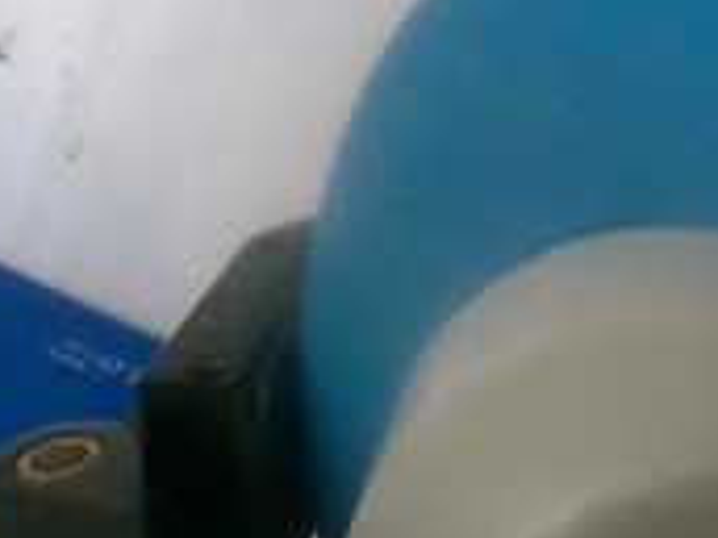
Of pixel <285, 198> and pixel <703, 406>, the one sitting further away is pixel <285, 198>.
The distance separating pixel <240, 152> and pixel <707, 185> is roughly 11 inches.
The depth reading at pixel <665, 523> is 2 inches.
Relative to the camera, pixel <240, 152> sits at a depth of 13 inches.
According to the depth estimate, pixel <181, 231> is 14 inches from the camera.
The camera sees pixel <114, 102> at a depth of 13 inches.
